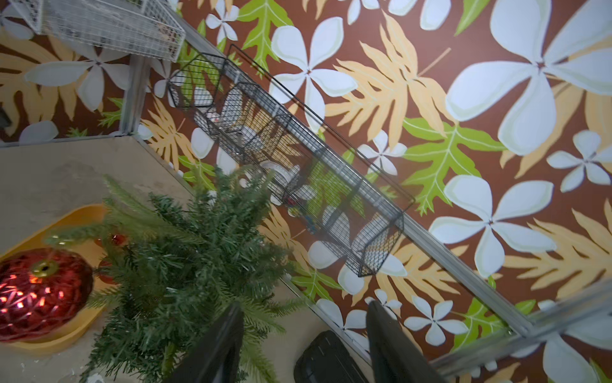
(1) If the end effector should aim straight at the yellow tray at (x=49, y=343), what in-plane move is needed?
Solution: left: 36.0 cm, down: 22.6 cm
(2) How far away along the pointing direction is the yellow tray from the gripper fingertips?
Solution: 11.5 cm
